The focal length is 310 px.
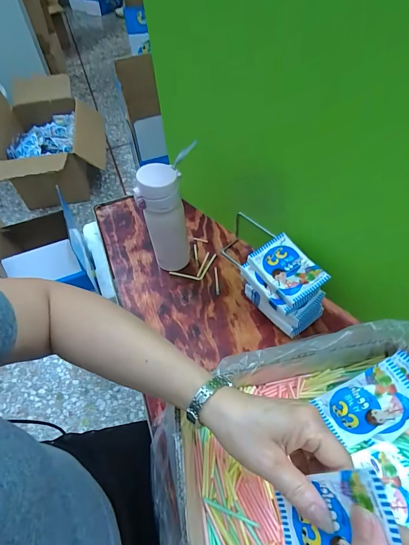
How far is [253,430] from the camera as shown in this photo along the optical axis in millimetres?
224

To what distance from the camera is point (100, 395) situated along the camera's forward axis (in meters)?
1.08

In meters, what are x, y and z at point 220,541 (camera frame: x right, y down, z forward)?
(0.017, 0.285, 0.288)

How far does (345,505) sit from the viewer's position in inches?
7.67

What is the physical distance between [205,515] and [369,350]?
267 mm

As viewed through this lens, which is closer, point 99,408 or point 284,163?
point 284,163

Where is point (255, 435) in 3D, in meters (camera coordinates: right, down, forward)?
(0.039, 0.125, 0.222)

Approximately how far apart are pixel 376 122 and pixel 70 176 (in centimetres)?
129.9

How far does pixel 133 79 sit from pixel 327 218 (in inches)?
23.99

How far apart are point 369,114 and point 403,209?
0.933ft

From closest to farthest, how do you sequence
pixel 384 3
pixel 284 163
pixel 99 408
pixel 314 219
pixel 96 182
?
pixel 384 3, pixel 284 163, pixel 314 219, pixel 99 408, pixel 96 182

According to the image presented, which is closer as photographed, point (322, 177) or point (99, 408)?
point (322, 177)

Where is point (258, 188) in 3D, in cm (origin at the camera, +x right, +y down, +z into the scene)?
(10.4, -15.4, 65.5)

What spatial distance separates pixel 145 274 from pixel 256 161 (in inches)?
11.23

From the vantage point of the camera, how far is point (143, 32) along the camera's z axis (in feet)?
6.45

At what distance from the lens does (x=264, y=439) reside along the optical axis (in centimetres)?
22.0

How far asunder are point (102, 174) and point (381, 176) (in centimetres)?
157.1

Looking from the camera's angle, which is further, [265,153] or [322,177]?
[322,177]

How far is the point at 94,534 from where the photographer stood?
0.976ft

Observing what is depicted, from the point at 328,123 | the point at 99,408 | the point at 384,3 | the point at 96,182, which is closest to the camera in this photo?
the point at 384,3

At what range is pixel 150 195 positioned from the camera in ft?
1.64

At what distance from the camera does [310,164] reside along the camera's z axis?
0.60 meters

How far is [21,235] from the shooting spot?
105.5 centimetres
